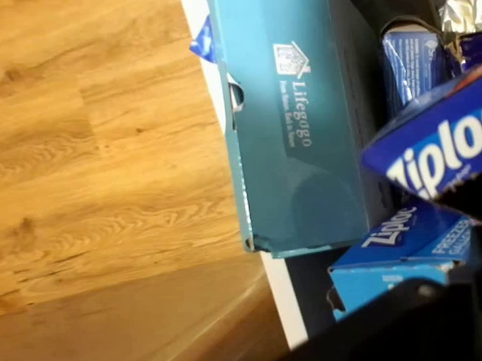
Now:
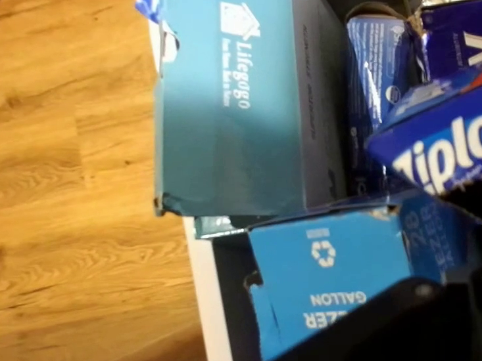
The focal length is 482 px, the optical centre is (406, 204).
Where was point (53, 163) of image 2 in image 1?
[65, 135]
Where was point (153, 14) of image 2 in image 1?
[207, 55]
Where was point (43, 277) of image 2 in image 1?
[75, 245]
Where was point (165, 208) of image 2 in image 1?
[256, 248]
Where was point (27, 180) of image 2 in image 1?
[42, 154]
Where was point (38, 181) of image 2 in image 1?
[53, 154]
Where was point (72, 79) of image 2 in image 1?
[69, 47]
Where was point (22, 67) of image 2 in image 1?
[14, 37]
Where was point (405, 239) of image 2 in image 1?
hidden
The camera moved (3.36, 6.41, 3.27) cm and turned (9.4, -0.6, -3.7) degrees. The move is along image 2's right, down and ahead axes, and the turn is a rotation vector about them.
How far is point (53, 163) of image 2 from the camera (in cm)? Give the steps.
Match in image 1: (65, 135)
Lens distortion: small
Corrected for the turn = (65, 135) rotated by (-9.4, 0.6, 3.7) degrees = (80, 194)
Shift in y = 194 - 163 = 31 px
Pixels from centre = 194 - 204 = -10 px
Depth = (focal length * move down - pixels from centre * move ahead) / shift = (482 * 6.41 - (-10) * 3.27) / 31 = (3089.62 - (-32.7)) / 31 = 3122.32 / 31 = 100.7 cm
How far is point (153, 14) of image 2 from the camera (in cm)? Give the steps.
Match in image 1: (207, 55)
Lens distortion: small
Corrected for the turn = (207, 55) rotated by (-9.4, 0.6, 3.7) degrees = (227, 127)
Shift in y = 127 - 14 = 113 px
Pixels from centre = 127 - 204 = -77 px
Depth = (focal length * move down - pixels from centre * move ahead) / shift = (482 * 6.41 - (-77) * 3.27) / 113 = (3089.62 - (-251.79)) / 113 = 3341.41 / 113 = 29.6 cm
